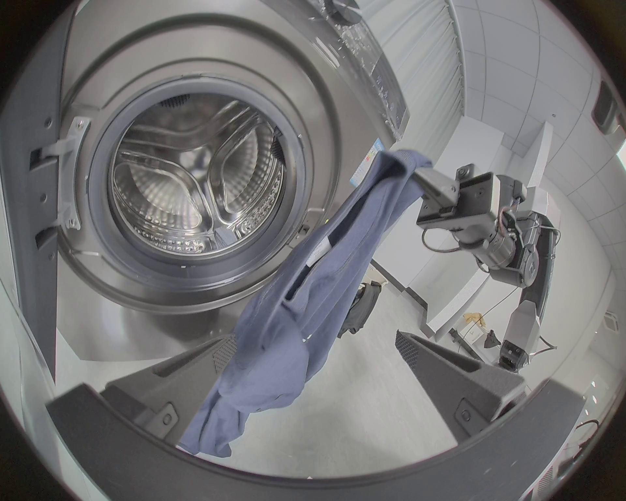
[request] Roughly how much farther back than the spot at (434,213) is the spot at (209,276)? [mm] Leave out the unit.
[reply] 106
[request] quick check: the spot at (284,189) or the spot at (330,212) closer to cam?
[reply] spot at (284,189)
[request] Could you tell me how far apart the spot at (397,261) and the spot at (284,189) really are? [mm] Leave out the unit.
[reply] 2373
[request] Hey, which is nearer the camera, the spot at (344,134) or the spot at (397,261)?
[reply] spot at (344,134)
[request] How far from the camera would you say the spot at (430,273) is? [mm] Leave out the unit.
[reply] 2124
